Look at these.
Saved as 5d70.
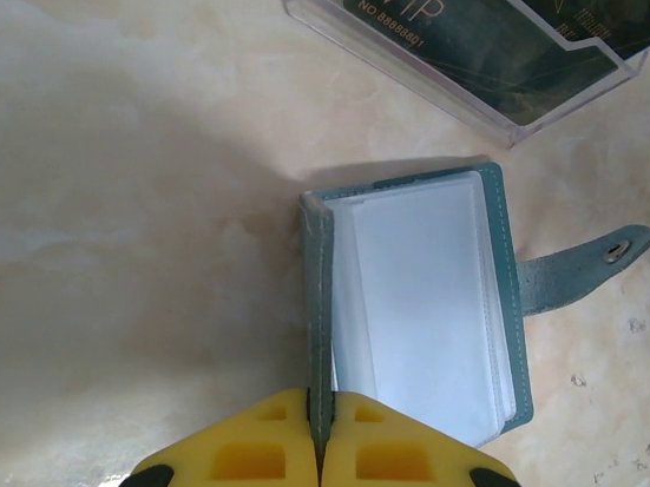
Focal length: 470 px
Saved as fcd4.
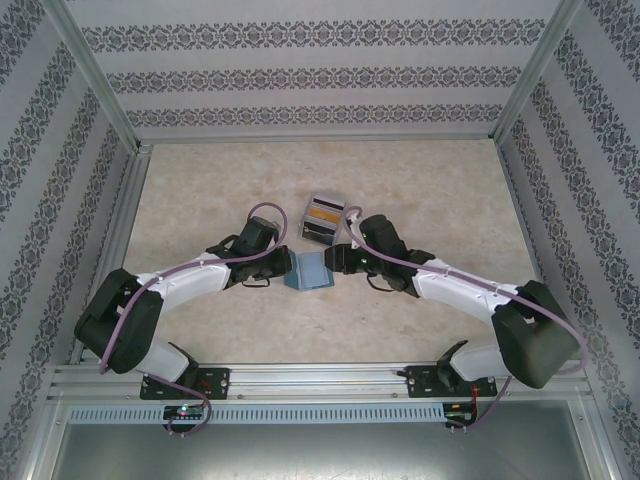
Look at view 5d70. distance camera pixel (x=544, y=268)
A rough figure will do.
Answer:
182 mm.
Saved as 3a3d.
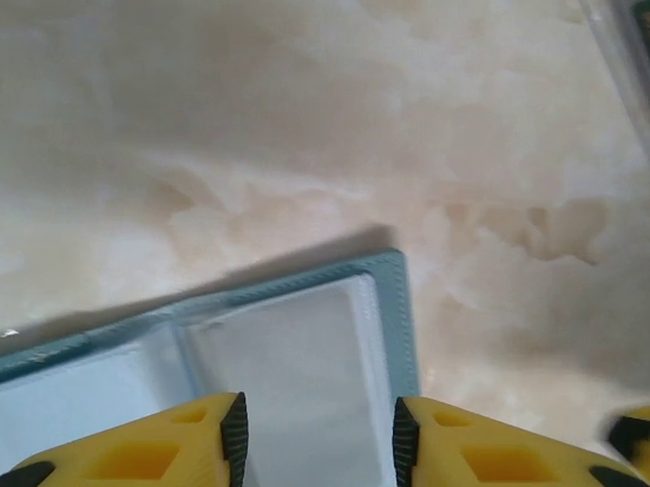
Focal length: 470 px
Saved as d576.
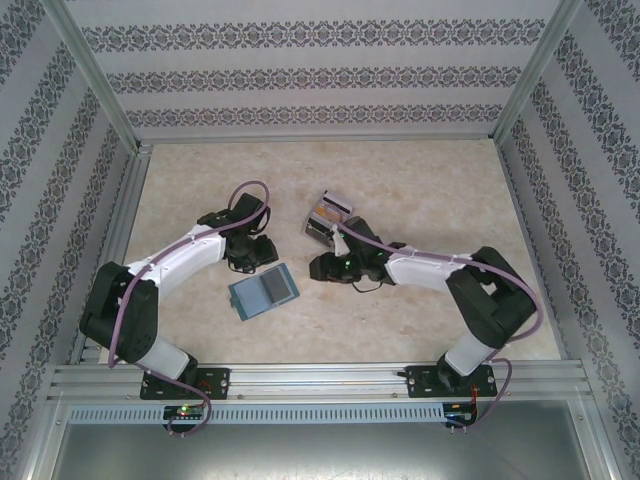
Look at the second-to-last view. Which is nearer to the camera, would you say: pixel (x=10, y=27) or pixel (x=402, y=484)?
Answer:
Pixel (x=402, y=484).
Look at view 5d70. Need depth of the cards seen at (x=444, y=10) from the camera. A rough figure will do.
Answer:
136 mm.
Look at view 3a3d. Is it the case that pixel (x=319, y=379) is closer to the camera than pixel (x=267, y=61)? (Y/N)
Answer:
N.
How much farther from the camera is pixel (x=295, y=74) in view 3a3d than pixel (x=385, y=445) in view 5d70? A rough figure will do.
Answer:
66 mm.
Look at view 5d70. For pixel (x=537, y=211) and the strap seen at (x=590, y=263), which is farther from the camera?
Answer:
Pixel (x=537, y=211).
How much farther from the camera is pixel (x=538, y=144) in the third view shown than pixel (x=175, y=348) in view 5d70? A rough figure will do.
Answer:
42 mm.
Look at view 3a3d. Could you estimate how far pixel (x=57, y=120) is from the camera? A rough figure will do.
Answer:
121 mm.
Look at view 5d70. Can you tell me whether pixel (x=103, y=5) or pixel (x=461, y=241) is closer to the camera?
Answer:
Pixel (x=103, y=5).
